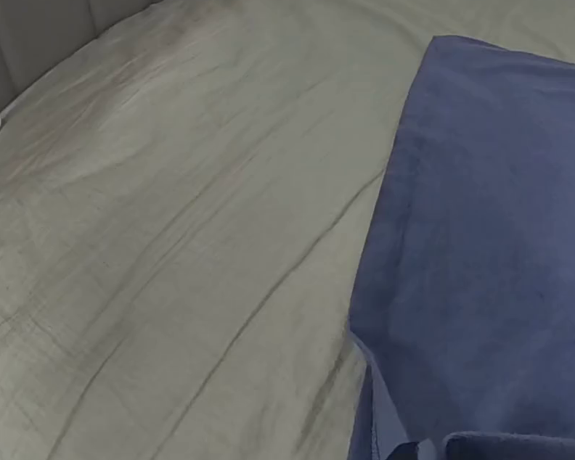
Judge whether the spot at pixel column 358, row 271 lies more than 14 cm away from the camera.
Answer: yes
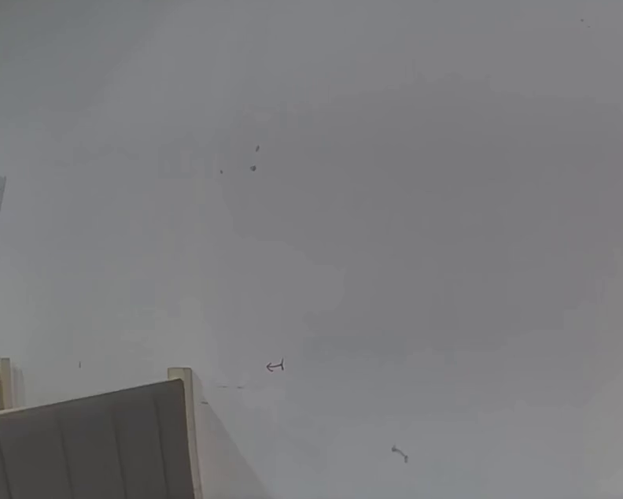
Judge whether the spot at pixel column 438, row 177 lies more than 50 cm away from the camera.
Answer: yes
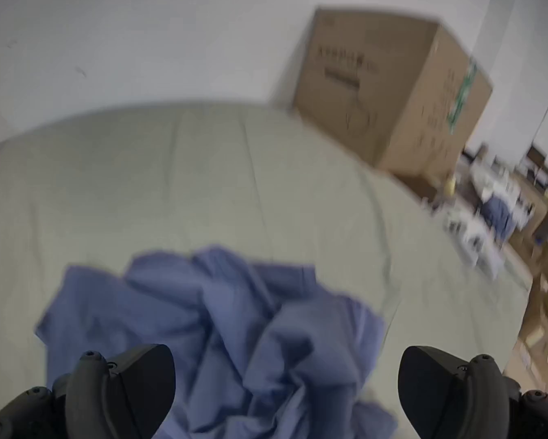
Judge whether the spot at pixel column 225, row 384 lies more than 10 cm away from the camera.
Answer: yes
